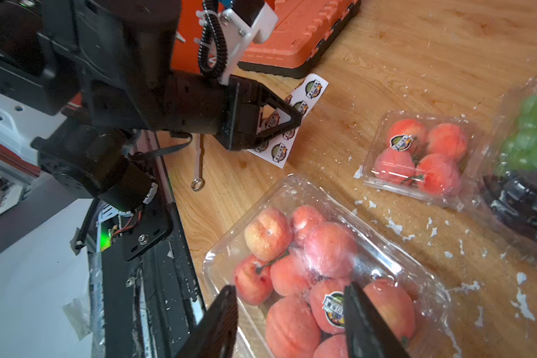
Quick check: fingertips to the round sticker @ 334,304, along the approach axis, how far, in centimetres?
5.1
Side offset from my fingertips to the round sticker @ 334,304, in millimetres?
right by 29
